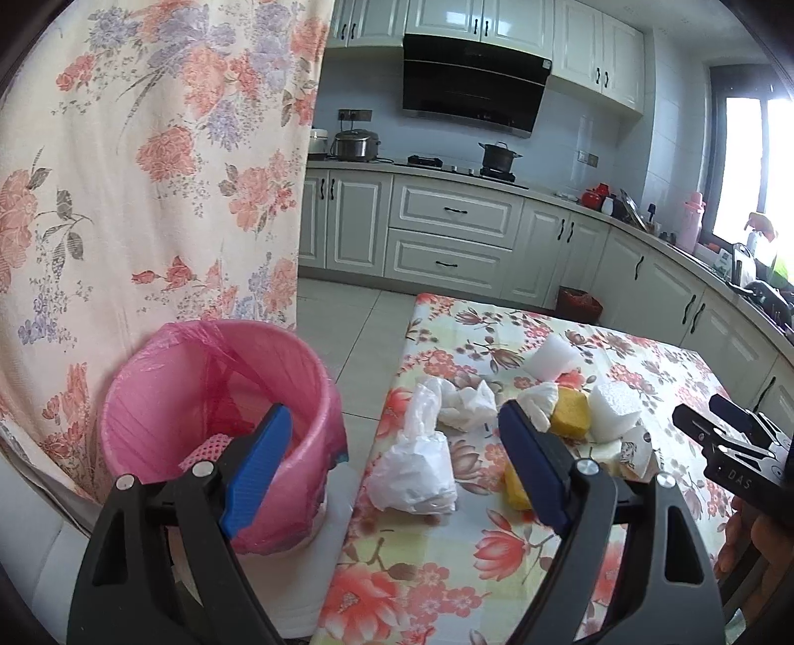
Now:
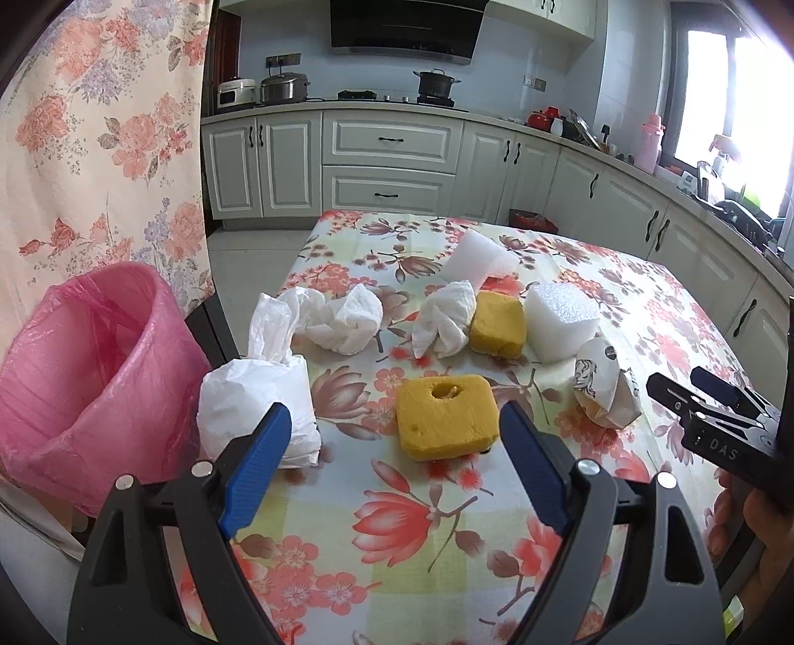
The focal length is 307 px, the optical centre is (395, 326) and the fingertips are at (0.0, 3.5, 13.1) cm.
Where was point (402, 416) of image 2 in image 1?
[510, 480]
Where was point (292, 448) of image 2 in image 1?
[443, 500]
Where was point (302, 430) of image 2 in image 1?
[451, 487]
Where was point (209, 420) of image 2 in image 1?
[392, 480]
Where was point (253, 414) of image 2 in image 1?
[430, 476]
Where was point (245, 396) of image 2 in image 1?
[425, 464]
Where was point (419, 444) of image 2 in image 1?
[525, 498]
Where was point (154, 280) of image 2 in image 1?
[307, 351]
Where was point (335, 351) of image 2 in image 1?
[456, 428]
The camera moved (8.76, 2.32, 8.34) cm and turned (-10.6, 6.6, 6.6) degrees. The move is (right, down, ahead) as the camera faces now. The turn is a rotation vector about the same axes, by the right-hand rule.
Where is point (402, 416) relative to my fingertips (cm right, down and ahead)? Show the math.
In image 1: (510, 480)
Lens distortion: too large to triangulate
Estimated depth ≈ 18.9 cm
Right of the camera ≈ 0.4 cm
Down from the camera ≈ 5.7 cm
From the fingertips = (right, down, depth) - fingertips = (0.4, 5.7, 18.9) - (0.0, 3.5, 13.1) = (0.4, 2.2, 5.8) cm
If I closed now, would that point be between the fingertips? no
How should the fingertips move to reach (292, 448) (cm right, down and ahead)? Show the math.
In image 1: (443, 500)
Lens distortion: too large to triangulate
Estimated depth ≈ 16.5 cm
Right of the camera ≈ -6.1 cm
Down from the camera ≈ 7.2 cm
From the fingertips = (right, down, depth) - fingertips = (-6.1, 7.2, 16.5) - (0.0, 3.5, 13.1) = (-6.1, 3.7, 3.4) cm
If I closed now, would that point be between the fingertips? no
